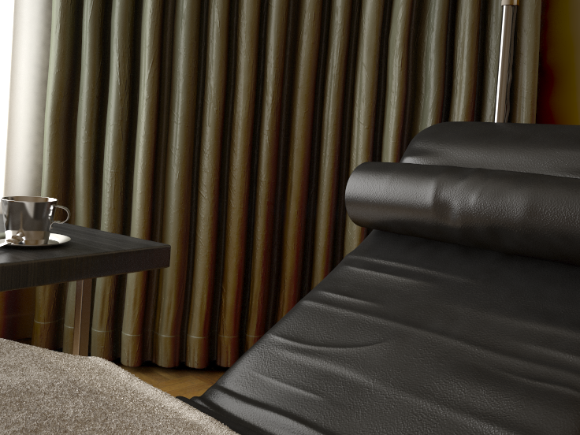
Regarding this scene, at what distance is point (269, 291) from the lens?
228 centimetres

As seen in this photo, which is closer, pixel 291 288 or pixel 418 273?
pixel 418 273

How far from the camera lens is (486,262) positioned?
47.3 inches

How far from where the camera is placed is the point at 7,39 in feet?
6.87

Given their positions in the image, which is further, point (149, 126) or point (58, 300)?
point (58, 300)

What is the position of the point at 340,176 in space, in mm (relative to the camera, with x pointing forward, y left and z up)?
(2252, -164, 134)

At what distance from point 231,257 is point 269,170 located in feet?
0.96

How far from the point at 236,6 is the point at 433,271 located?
4.13ft

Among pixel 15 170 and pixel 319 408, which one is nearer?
pixel 319 408

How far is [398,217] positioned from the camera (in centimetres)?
126

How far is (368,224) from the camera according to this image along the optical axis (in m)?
1.34

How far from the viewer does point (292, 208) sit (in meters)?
2.19

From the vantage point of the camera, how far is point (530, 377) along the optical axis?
96cm

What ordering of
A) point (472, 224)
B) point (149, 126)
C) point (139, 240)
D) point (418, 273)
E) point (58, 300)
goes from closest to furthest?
point (472, 224) < point (418, 273) < point (139, 240) < point (149, 126) < point (58, 300)

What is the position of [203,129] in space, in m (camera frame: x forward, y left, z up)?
(2.11, 0.26, 0.27)

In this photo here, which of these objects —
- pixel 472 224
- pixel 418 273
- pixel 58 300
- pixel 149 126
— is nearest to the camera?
pixel 472 224

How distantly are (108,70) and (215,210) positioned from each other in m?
0.56

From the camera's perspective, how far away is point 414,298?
46.5 inches

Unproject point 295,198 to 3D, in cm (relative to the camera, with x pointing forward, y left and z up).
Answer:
(219, -2, 6)

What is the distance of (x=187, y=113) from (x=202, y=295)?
55 cm

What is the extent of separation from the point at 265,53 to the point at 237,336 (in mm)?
887

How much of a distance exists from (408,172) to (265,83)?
0.97 metres
